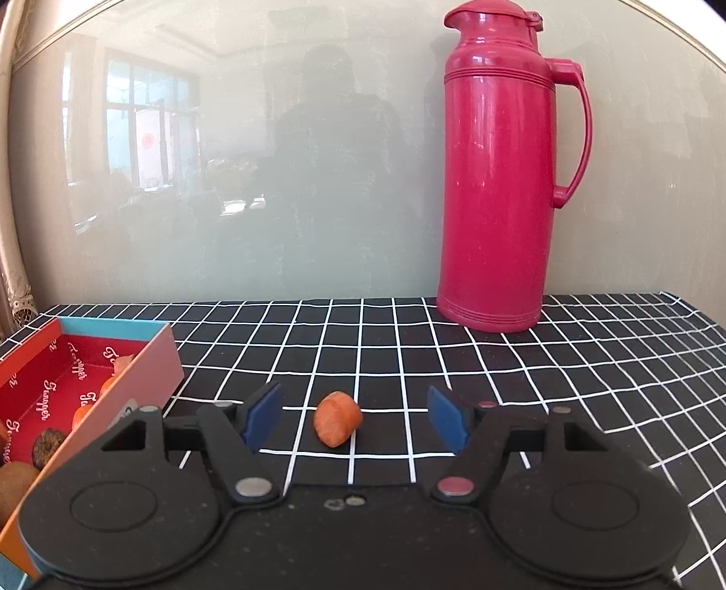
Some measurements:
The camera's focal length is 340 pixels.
Operator: Which is at a greater distance from the camera, the small orange carrot-like stub at (339, 419) or the surface at (130, 157)?
A. the small orange carrot-like stub at (339, 419) B. the surface at (130, 157)
Robot: B. the surface at (130, 157)
Operator: What's the depth to the surface at (297, 281)?
A. 0.237 m B. 0.929 m C. 1.840 m D. 0.470 m
Robot: D. 0.470 m
Operator: Give me the range from the camera to the surface at (348, 188).
A. 0.859 m B. 1.740 m C. 0.424 m D. 3.526 m
Robot: C. 0.424 m
Operator: Tell me how far into the scene the surface at (377, 60) sits, measured from the camera.
A. 0.711 m B. 0.360 m
Robot: B. 0.360 m
Operator: Range to the surface at (234, 224)?
A. 0.442 m B. 0.786 m C. 0.139 m D. 0.248 m
Robot: A. 0.442 m
